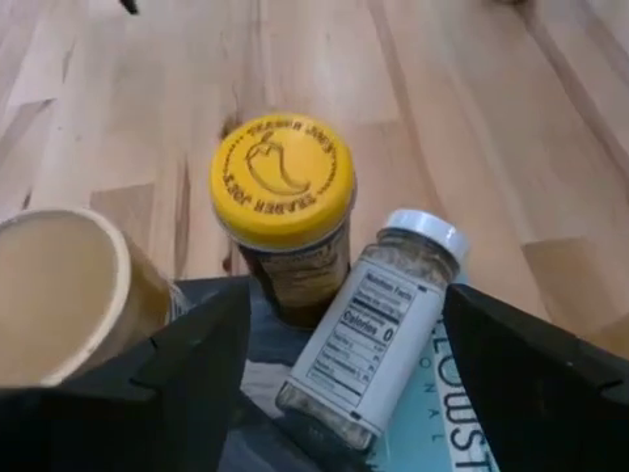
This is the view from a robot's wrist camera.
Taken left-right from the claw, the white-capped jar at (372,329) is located 1.6 centimeters right.
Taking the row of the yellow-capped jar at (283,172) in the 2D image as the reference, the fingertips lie below it.
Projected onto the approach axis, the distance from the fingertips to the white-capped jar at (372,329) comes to 5.4 centimeters.
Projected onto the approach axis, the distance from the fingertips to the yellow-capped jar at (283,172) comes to 4.1 centimeters.
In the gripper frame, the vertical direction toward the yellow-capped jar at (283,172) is up.
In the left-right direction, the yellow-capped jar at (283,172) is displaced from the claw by 1.9 centimeters left.
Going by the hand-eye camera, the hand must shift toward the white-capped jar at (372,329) down.
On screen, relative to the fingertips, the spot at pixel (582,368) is lower.
